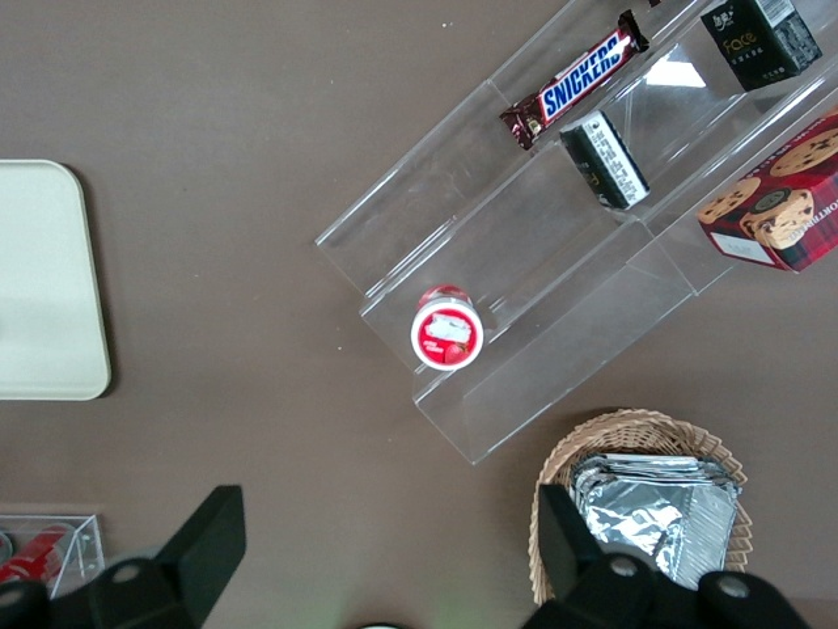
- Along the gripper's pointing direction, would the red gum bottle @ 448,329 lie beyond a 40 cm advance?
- No
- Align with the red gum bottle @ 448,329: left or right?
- I'd say right.
